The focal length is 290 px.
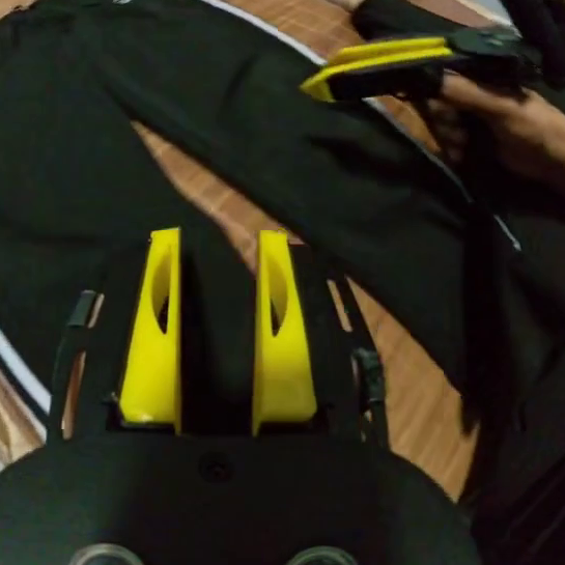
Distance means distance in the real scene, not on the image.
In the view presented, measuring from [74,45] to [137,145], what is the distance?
28.3 centimetres

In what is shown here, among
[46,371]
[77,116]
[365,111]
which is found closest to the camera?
[46,371]

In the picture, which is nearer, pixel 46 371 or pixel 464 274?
pixel 46 371

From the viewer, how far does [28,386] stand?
19.6 cm

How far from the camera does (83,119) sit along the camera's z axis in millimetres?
267

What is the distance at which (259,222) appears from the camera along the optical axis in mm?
301

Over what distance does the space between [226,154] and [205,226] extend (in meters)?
0.090

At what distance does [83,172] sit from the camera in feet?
0.840

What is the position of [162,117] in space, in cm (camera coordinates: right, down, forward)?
(-14.0, -19.9, 29.4)

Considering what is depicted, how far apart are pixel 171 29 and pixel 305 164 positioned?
0.353m

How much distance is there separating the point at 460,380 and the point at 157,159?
43.2 cm

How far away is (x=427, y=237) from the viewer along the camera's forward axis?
329mm

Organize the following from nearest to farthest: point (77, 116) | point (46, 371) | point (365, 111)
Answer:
point (46, 371)
point (77, 116)
point (365, 111)

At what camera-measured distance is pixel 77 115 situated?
266 mm

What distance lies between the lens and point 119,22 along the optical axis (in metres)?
0.324

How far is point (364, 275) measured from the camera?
300 mm

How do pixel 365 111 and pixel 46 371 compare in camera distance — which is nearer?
pixel 46 371

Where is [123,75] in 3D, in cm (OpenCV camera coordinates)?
(-20.9, -28.6, 29.5)

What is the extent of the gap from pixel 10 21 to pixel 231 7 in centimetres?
51.3

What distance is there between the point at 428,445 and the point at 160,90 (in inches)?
20.70

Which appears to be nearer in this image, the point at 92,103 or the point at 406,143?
the point at 92,103

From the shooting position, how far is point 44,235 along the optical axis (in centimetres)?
23.1

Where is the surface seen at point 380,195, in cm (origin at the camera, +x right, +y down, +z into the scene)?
(11.9, -9.7, 33.0)
